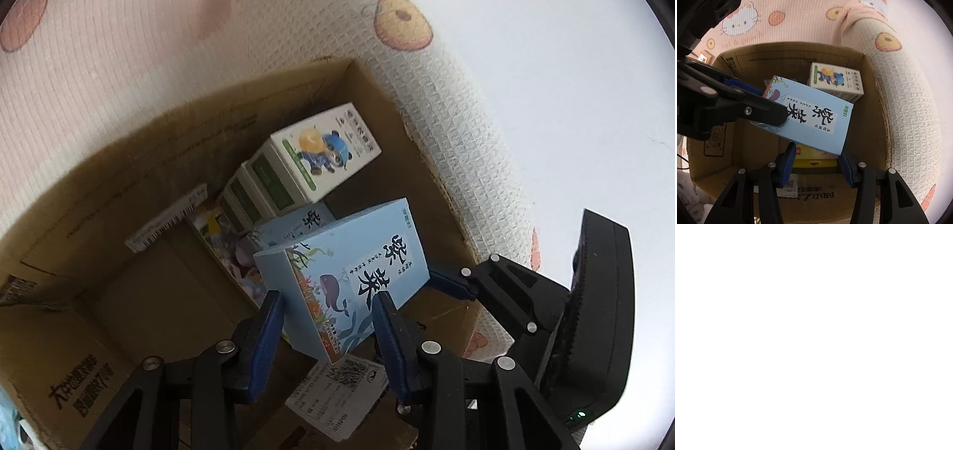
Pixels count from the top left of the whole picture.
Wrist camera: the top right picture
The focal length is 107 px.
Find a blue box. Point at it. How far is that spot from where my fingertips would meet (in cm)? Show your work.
Where the fingertips would meet: at (816, 144), depth ≈ 12.9 cm
Blue box: at (815, 119), depth ≈ 10.4 cm
Ahead = object depth − fingertip depth = 10.4 − 12.9 = -2.5 cm
Right of the fingertips ≈ -0.1 cm
Down from the fingertips ≈ -3.3 cm
Straight-line distance = √(ahead² + right² + down²) = √((-2.5)² + (-0.1)² + (-3.3)²) = 4.1 cm
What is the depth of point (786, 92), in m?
0.10
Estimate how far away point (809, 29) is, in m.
0.35
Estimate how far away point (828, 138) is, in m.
0.10
